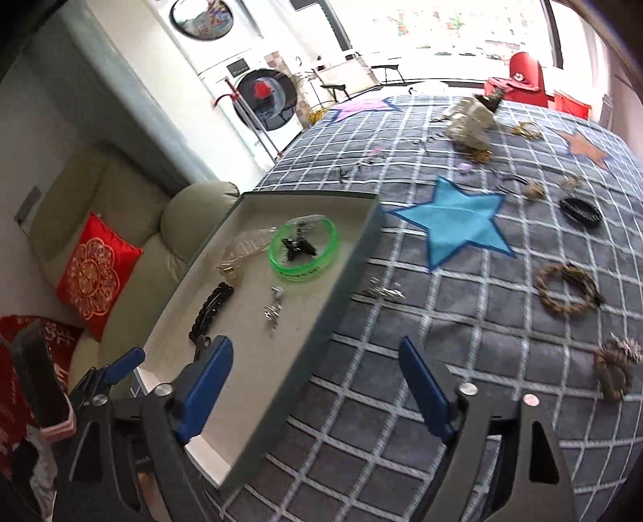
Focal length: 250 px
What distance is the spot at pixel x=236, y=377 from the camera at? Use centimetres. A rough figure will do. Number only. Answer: 21
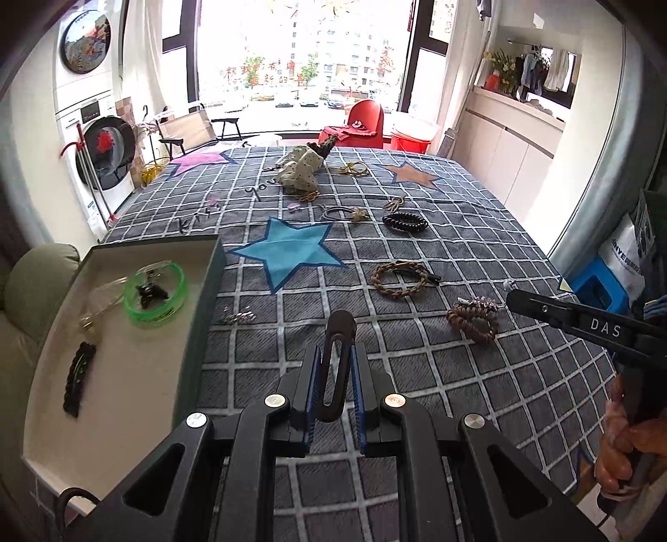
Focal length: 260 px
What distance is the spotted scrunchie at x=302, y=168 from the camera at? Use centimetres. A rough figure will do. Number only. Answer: 37
